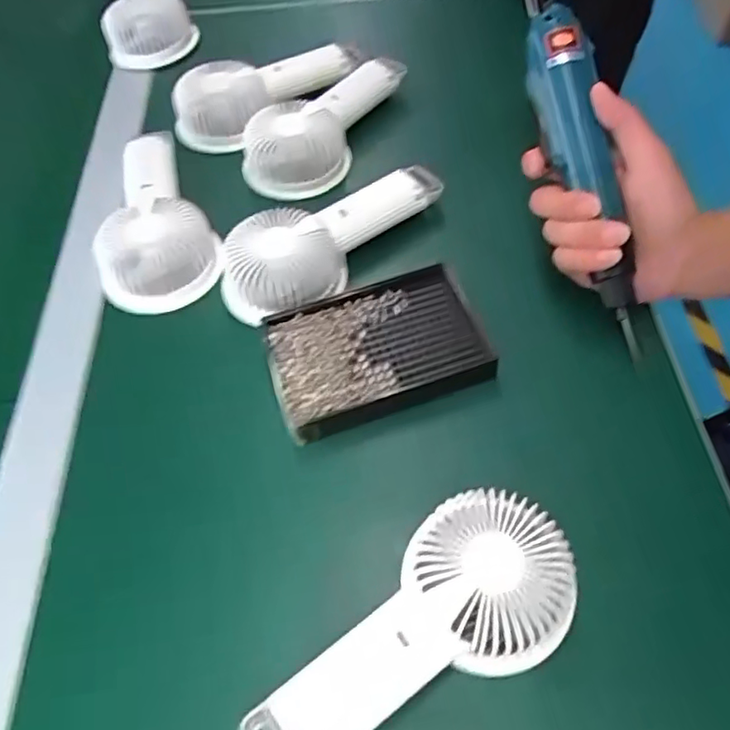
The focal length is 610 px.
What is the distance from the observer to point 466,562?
30.5 centimetres

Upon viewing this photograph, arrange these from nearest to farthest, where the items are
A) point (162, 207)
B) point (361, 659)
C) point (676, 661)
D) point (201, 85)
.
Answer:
point (361, 659)
point (676, 661)
point (162, 207)
point (201, 85)

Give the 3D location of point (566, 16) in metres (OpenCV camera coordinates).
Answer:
(0.131, -0.228, 0.396)

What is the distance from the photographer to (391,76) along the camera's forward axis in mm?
554

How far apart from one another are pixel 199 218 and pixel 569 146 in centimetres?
27.1

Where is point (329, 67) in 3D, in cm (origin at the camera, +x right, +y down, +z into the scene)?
(-3.3, -27.8, 57.2)

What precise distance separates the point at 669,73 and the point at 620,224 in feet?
6.173

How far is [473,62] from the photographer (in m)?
0.636

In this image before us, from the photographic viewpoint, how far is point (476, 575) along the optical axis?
0.301m

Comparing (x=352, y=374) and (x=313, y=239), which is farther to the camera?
(x=313, y=239)

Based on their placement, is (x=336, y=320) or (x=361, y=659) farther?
(x=336, y=320)

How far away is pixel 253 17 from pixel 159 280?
0.427 meters

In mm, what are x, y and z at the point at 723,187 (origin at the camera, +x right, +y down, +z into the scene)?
(1320, -654, 2223)

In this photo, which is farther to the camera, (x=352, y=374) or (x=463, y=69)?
(x=463, y=69)

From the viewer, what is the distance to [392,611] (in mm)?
303

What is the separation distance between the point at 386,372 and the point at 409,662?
0.173 meters

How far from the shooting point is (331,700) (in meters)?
0.284

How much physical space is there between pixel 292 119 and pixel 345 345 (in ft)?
0.701

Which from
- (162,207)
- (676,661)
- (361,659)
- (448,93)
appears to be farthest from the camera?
(448,93)

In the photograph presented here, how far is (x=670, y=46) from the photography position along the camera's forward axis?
1.783 meters

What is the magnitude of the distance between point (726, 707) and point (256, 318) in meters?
0.382

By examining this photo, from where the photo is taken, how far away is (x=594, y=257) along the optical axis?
384 mm

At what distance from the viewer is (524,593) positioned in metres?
0.297
